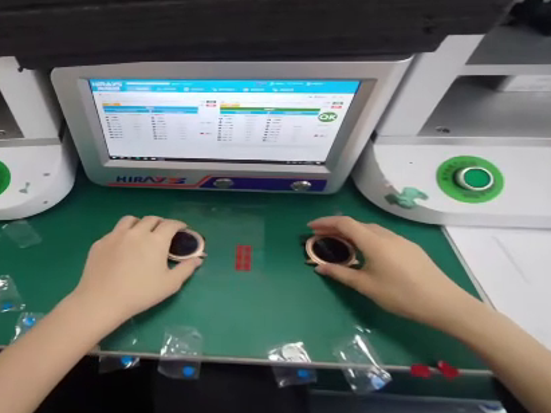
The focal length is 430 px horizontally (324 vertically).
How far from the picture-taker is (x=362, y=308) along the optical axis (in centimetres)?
44.2

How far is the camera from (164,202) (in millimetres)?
477

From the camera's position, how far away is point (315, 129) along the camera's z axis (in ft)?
1.320

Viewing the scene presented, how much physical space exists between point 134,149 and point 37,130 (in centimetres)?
10.2

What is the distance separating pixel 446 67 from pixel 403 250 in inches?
7.72

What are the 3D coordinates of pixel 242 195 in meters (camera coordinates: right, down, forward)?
(-0.038, -0.015, 0.493)

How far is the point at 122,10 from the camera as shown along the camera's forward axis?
0.210 metres

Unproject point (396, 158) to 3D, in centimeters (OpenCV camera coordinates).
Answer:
(11.3, -6.6, 47.0)

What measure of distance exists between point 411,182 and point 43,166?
1.212ft

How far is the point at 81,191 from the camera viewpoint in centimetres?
46.3

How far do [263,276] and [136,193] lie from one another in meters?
0.173

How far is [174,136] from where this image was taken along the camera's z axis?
39.0 centimetres

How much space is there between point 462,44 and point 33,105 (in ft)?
1.193

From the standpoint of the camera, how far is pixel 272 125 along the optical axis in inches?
15.40

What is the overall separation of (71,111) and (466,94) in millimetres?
429

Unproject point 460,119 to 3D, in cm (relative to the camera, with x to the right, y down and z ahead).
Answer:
(18.4, -12.4, 50.1)

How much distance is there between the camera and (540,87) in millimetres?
528

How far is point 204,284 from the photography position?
1.397ft
